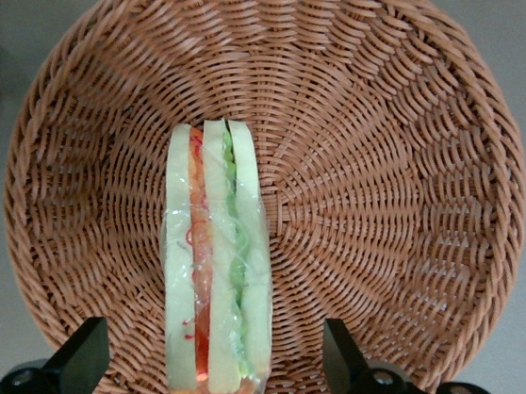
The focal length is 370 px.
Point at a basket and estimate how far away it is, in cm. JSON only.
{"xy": [394, 164], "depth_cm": 23.8}
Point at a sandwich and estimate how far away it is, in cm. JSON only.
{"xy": [215, 287], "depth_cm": 16.0}
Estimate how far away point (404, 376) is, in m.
0.11
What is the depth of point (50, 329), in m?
0.22
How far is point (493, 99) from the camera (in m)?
0.19
